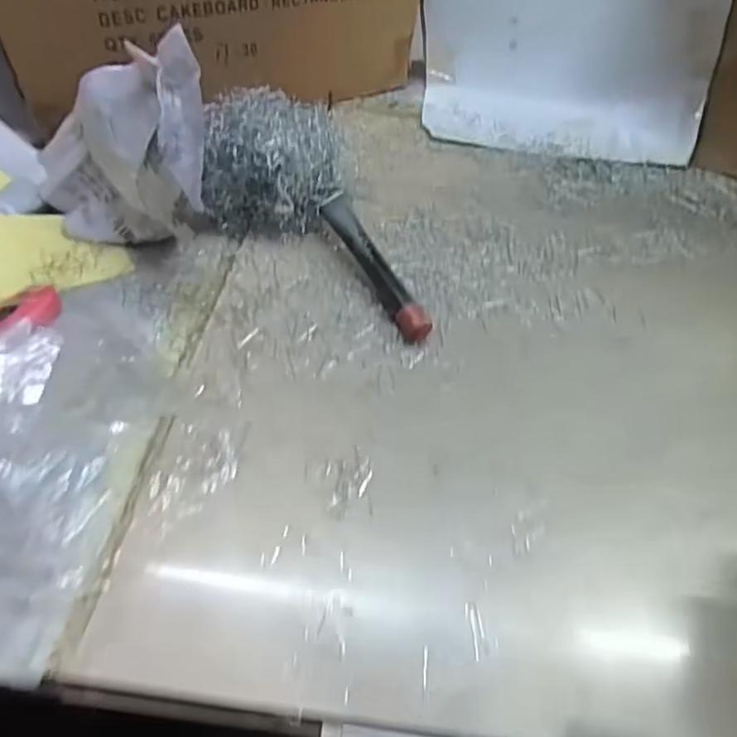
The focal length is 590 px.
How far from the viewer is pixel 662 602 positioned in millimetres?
434

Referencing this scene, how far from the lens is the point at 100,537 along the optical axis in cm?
43.4

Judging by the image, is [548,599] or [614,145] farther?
[614,145]

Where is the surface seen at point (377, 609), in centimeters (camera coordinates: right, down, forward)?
(0.6, 17.0, 41.3)

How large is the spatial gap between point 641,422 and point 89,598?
18.38 inches

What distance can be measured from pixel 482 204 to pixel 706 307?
28.8 cm

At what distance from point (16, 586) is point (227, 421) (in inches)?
7.50

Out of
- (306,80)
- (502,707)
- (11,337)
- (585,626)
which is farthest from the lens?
(306,80)

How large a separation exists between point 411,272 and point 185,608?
40.7 cm

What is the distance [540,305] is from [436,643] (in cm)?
37.0

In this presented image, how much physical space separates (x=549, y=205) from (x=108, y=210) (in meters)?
0.540

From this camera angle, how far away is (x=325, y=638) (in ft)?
1.308

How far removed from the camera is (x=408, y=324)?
22.36 inches

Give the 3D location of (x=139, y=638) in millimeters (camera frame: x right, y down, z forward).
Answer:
(-153, 181, 393)

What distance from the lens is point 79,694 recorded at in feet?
1.229

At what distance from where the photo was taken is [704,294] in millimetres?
671

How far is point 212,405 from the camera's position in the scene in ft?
1.699

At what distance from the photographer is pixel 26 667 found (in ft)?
1.240

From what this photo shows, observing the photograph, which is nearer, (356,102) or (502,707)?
(502,707)

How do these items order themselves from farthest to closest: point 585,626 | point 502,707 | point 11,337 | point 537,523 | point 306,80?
point 306,80 → point 11,337 → point 537,523 → point 585,626 → point 502,707

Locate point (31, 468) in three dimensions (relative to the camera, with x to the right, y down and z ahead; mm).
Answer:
(-256, 76, 446)

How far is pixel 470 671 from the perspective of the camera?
0.392 metres

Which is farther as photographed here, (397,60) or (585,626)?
(397,60)
